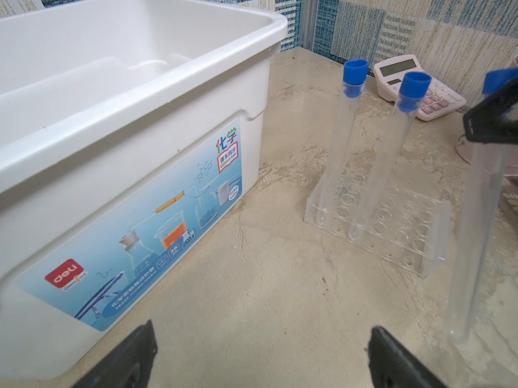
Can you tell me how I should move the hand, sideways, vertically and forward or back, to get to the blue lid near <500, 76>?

You'd move 124 mm right, 87 mm up and 73 mm forward.

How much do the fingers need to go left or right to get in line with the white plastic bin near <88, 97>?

My estimate is 203 mm left.

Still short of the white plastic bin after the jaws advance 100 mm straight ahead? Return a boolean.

True

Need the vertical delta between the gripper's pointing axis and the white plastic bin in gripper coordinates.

65 mm up.

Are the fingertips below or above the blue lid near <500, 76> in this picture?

In the picture, the fingertips are below the blue lid near <500, 76>.

